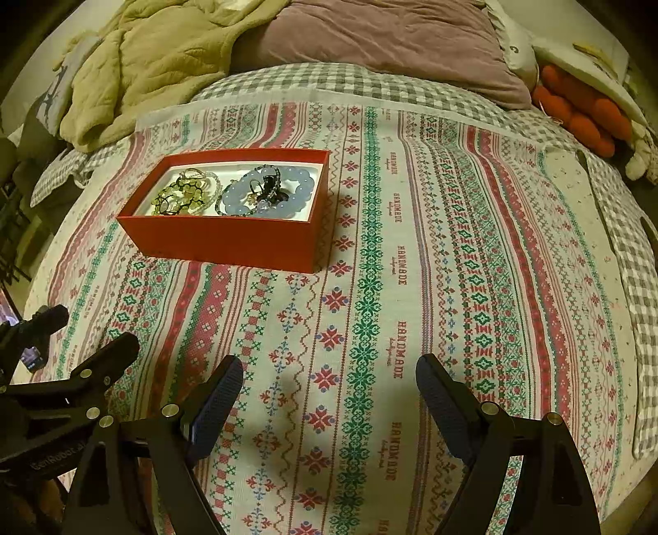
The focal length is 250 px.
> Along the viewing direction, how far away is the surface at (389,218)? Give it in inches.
Looks like 9.0in.
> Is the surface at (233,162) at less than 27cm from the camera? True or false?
True
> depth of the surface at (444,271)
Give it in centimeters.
Around 19.6cm.
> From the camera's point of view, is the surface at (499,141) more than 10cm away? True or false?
True
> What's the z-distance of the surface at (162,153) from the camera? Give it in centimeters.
About 31.2cm from the camera.
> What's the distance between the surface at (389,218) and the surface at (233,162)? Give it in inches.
They're about 6.3in apart.
